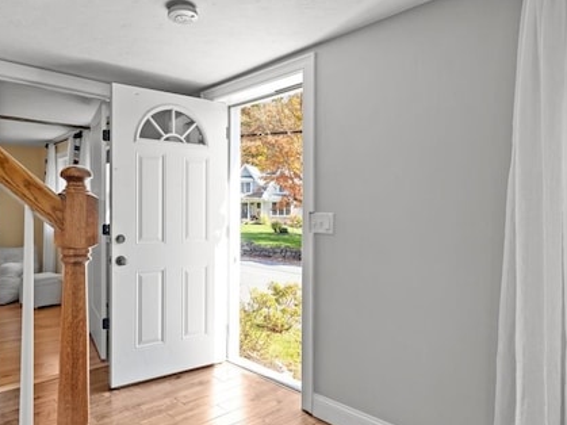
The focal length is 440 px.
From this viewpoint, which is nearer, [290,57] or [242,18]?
[242,18]

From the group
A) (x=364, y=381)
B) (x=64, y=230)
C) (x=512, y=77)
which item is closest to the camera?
(x=64, y=230)

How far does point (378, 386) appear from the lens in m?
2.32

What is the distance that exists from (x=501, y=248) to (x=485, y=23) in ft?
3.11

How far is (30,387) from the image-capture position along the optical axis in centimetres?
86

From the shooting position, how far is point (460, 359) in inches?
80.5

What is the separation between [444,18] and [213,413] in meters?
2.38

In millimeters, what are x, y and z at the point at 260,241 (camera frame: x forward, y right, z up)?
(4425, -251, -296)

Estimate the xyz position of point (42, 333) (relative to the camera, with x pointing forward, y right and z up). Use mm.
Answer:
(3921, -2314, -1163)

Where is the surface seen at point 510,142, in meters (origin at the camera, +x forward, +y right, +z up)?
(1.92, 0.91, 0.28)

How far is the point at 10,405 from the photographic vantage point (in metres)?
2.46

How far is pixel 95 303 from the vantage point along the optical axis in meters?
3.62

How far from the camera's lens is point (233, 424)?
2.40 m

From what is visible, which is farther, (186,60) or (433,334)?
(186,60)

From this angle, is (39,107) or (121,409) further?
(39,107)

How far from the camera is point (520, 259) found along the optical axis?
178cm

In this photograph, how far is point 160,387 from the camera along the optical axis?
9.34 feet

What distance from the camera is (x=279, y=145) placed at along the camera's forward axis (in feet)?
13.9

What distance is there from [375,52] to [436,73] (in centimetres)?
37

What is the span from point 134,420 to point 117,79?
2.31 metres

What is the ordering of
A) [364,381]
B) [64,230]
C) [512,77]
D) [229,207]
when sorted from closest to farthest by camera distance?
[64,230] → [512,77] → [364,381] → [229,207]

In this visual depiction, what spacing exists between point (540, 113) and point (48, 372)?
328 cm

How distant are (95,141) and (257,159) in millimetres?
1532
